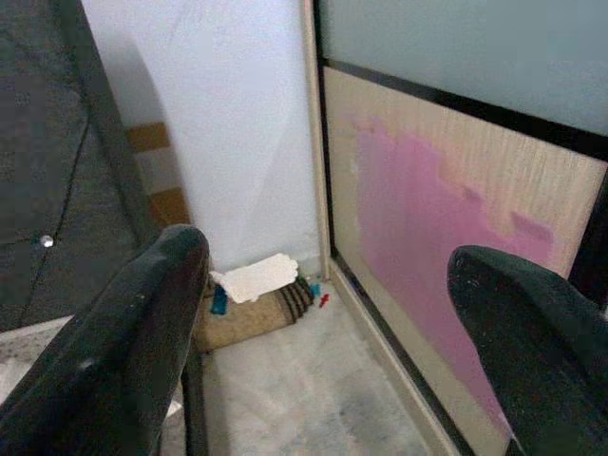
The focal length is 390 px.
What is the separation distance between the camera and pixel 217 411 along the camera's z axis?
932 mm

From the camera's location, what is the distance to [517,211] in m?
0.45

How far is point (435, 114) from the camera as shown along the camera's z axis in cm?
56.2

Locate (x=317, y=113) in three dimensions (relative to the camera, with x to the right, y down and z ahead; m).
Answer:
(0.029, -0.311, 1.061)

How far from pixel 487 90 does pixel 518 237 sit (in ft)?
0.58

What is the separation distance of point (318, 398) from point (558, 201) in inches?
29.28

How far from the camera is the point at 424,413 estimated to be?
81.3cm

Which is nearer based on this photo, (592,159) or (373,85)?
(592,159)

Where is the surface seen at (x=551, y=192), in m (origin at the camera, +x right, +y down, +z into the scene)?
(0.251, -0.036, 0.397)

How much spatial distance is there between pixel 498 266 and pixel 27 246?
75.5cm

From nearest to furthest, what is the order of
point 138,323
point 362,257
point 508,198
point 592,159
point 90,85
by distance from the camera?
point 138,323 → point 592,159 → point 508,198 → point 90,85 → point 362,257

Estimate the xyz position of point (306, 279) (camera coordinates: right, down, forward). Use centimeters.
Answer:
(-0.3, 17.7, 131.8)

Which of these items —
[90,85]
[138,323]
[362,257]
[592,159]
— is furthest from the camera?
[362,257]

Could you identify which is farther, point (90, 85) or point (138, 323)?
point (90, 85)

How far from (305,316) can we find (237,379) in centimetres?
27.7

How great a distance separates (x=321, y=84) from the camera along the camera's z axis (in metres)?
1.02

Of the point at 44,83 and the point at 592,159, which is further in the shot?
the point at 44,83

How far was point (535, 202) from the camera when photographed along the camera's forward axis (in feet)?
1.38

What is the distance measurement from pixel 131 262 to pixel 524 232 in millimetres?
465

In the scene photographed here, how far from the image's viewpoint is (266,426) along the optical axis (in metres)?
0.90

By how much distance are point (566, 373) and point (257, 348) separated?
1087 mm

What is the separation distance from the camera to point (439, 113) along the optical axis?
0.55 m

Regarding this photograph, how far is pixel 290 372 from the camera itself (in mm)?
1012
